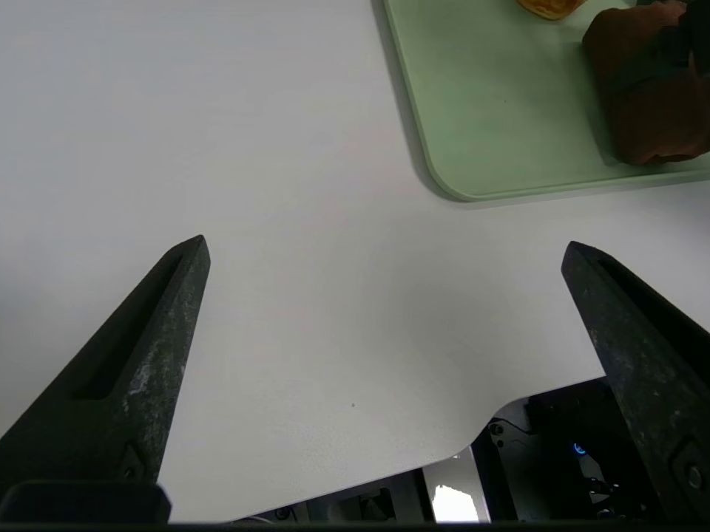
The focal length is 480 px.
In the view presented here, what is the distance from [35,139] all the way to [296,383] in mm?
224

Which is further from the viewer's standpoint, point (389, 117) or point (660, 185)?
point (660, 185)

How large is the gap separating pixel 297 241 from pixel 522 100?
228mm

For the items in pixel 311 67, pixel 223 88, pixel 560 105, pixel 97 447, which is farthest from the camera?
pixel 560 105

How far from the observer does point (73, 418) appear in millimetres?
70

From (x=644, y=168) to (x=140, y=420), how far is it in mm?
448

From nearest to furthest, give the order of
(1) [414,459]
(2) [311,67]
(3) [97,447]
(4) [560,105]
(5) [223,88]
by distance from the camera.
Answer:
(3) [97,447]
(1) [414,459]
(5) [223,88]
(2) [311,67]
(4) [560,105]

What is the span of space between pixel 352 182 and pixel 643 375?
0.27m

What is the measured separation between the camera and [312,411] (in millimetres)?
291

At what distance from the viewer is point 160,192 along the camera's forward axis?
30.5 cm

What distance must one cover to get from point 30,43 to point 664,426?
0.39m

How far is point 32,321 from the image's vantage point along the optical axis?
0.874 ft

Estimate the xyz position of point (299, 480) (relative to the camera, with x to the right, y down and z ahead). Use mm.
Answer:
(-32, 126, 278)

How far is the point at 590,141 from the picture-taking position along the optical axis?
40.3cm

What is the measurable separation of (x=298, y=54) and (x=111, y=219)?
0.597 feet

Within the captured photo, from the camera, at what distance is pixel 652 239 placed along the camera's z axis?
1.288ft

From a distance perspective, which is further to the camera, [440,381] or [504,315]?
[504,315]

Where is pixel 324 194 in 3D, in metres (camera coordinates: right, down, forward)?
(-0.021, -0.049, 0.332)

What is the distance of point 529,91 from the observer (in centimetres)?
40.1

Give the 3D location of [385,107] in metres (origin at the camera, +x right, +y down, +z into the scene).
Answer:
(0.023, -0.121, 0.364)

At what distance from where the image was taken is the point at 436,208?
0.35 meters

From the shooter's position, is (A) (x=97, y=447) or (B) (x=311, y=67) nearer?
(A) (x=97, y=447)

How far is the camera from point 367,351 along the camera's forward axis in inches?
12.17
